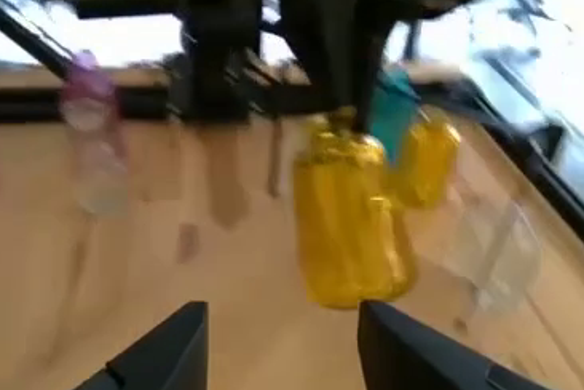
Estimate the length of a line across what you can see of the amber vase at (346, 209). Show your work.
Actual span ≈ 5.4 cm
Opposite edges: (295, 223), (389, 198)
Span in pixels = √((389 - 295)² + (223 - 198)²) = 97 px
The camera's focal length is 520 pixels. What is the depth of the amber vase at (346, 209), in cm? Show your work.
Depth = focal length × actual span / span in pixels = 520 × 5.4 / 97 = 28.9 cm
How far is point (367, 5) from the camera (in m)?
0.286
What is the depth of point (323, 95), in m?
0.300
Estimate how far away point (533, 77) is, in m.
2.944
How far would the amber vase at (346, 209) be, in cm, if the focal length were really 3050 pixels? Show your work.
Depth = focal length × actual span / span in pixels = 3050 × 5.4 / 97 = 169.8 cm
